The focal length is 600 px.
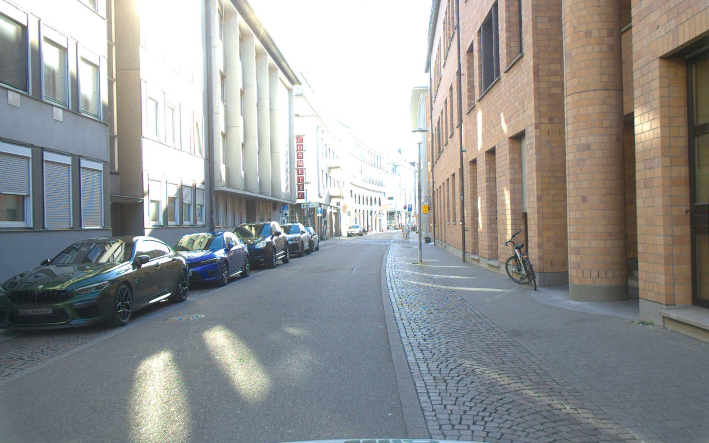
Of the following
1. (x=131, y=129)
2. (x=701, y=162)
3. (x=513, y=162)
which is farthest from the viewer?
(x=131, y=129)

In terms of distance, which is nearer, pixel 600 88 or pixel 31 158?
pixel 600 88

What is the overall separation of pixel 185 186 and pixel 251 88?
12.3 m

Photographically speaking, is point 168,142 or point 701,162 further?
point 168,142

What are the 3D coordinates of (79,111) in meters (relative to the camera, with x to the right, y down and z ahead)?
(-6.88, -2.49, 14.63)

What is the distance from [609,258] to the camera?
10.1 metres

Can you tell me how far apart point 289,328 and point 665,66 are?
20.1 feet

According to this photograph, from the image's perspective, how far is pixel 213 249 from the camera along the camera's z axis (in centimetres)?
1618

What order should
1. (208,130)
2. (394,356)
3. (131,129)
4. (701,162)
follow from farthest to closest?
(208,130) → (131,129) → (701,162) → (394,356)

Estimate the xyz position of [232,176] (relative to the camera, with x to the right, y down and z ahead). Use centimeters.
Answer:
(-633, -195, 2951)

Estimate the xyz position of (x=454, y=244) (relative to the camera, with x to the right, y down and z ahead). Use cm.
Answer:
(434, 115, 2746)

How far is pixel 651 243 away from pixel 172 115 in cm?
1763

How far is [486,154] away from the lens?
1834 cm

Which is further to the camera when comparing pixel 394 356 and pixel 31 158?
pixel 31 158

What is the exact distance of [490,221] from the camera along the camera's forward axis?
18.4 m

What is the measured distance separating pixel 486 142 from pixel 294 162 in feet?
97.8

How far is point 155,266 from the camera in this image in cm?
1104

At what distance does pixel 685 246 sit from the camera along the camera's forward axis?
7.92 m

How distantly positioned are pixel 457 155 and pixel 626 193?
14.6 m

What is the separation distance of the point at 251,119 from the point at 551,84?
2260 centimetres

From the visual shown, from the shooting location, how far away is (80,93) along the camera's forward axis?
14674 millimetres

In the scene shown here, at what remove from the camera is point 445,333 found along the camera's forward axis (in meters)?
8.10

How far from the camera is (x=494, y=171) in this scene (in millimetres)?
18384
